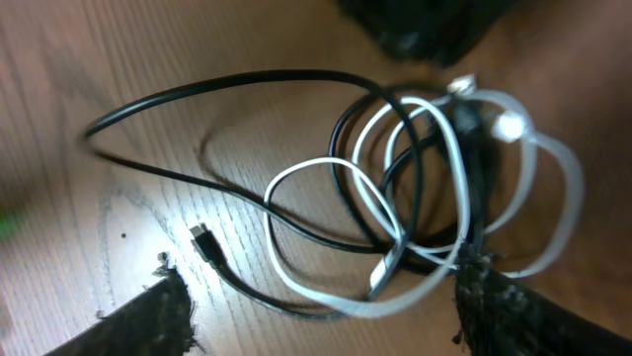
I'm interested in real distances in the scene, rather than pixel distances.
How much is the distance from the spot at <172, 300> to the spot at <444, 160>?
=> 17.1 cm
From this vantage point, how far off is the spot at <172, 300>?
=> 8.6 cm
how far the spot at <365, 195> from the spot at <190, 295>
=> 14.3 cm
